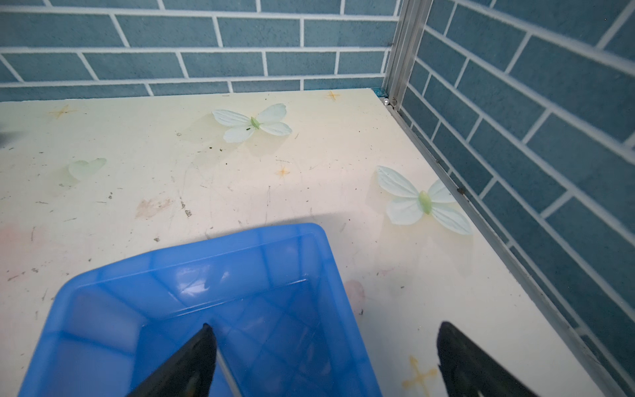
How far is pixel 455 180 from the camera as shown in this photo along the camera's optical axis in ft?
1.115

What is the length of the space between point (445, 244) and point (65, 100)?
0.518 meters

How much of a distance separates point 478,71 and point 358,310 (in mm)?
309

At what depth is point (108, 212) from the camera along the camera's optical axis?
0.208 meters

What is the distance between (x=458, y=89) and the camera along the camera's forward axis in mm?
315

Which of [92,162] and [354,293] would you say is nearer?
[354,293]

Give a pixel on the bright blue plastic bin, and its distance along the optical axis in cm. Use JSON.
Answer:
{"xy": [206, 247], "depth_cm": 12.7}

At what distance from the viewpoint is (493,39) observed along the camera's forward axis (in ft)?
0.842

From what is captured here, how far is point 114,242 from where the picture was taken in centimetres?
19.0

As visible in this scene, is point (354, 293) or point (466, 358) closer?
point (466, 358)

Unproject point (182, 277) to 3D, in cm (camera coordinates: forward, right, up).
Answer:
(12.9, -8.1, -3.9)

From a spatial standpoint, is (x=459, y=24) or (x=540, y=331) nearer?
(x=540, y=331)

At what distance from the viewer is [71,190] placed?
0.222m

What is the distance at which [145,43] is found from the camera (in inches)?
12.53

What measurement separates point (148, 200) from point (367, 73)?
39.9 centimetres

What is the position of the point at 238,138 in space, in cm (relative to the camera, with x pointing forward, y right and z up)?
(29.1, -11.0, 8.2)

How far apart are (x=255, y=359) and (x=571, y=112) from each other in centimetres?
31.6

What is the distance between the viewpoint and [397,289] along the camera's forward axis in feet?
0.591
